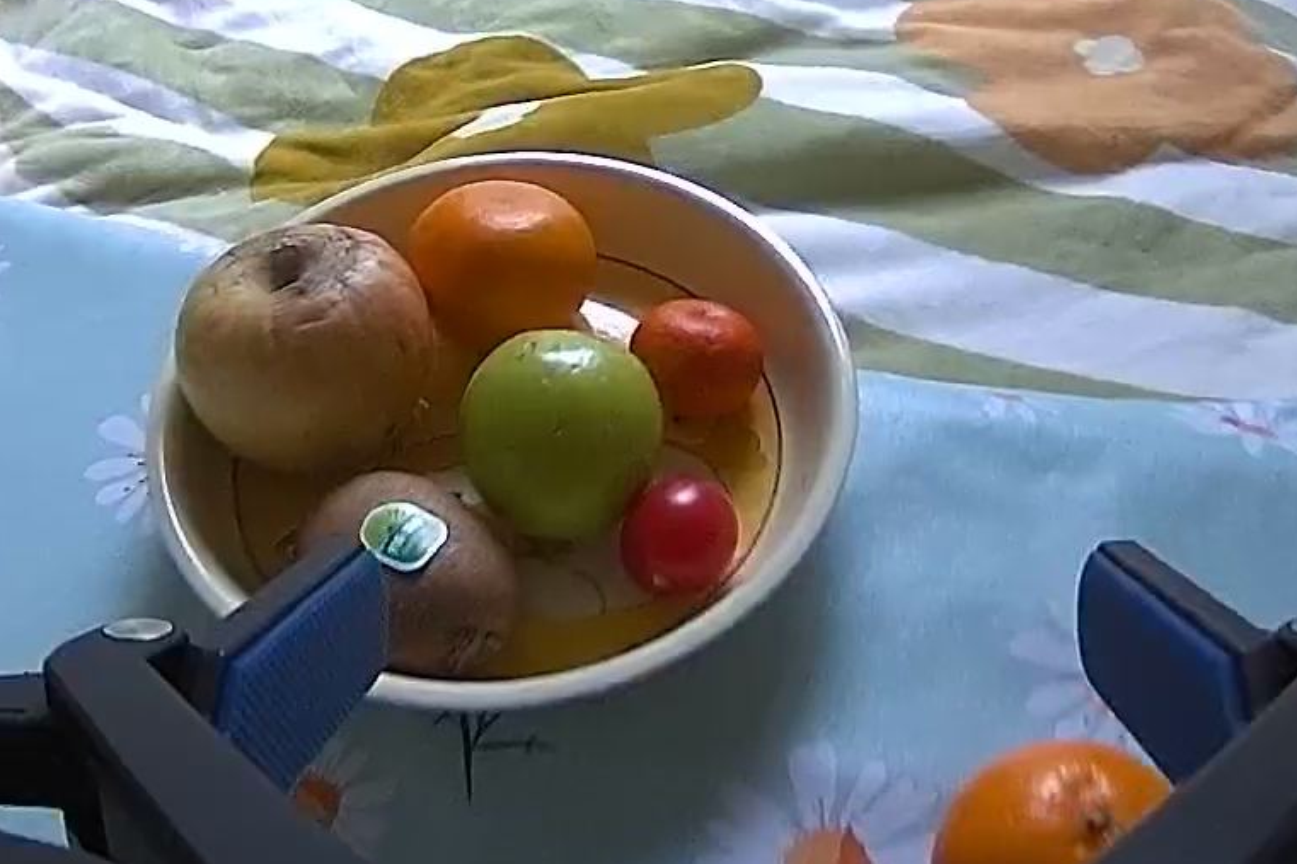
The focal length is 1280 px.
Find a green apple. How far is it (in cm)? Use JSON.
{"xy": [561, 435], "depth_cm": 32.0}
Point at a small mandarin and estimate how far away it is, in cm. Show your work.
Position in the image: (699, 357)
Endpoints: (671, 301), (737, 412)
Span in the image = √((737 − 671)² + (412 − 301)²) = 129 px
True span ≈ 3.7 cm
Depth = focal length × true span / span in the image = 1280 × 3.7 / 129 = 36.7 cm
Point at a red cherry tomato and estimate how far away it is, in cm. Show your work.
Position in the image: (679, 532)
Endpoints: (635, 584), (728, 491)
Span in the image = √((728 − 635)² + (584 − 491)²) = 132 px
True span ≈ 3.4 cm
Depth = focal length × true span / span in the image = 1280 × 3.4 / 132 = 33.0 cm
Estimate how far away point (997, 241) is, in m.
0.71
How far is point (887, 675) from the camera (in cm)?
32.3
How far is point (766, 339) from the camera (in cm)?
38.5
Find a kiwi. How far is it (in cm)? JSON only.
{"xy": [452, 593], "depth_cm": 29.6}
